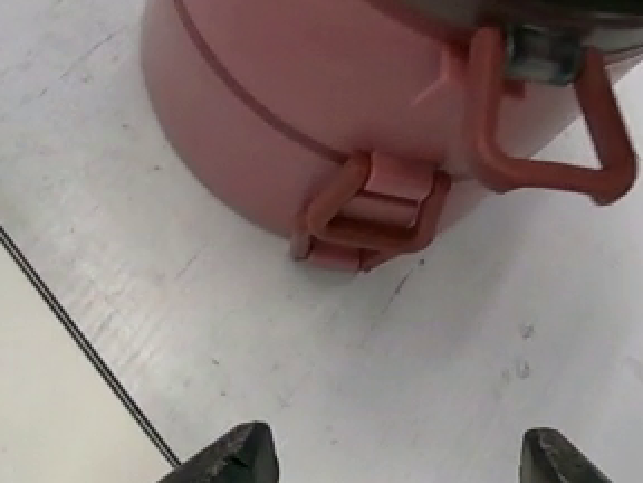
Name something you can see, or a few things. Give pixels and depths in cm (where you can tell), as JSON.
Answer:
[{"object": "lunch box", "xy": [286, 48], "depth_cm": 22.1}, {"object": "red side latch", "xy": [532, 137]}]

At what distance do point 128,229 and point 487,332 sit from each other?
13.3cm

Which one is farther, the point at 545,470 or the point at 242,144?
the point at 242,144

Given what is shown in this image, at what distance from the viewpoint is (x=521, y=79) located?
0.631 feet

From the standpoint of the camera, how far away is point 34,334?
0.895 feet

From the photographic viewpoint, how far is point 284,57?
0.224m

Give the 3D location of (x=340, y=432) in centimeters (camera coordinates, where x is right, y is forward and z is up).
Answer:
(0.7, 29.6, -6.5)

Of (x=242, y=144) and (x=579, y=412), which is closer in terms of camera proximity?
(x=242, y=144)

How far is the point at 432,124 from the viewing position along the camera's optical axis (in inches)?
8.64

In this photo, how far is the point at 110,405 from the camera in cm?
26.8

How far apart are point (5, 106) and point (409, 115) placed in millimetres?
152

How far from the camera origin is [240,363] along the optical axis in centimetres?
29.6

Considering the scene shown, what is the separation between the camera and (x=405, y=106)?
21.7 centimetres

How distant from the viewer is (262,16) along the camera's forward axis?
8.61 inches

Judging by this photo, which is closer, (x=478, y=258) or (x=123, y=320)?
(x=123, y=320)

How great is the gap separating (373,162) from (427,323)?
0.097 meters

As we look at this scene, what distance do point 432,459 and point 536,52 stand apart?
16.5cm

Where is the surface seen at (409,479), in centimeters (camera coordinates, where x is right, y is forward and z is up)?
(3.1, 29.7, -8.2)
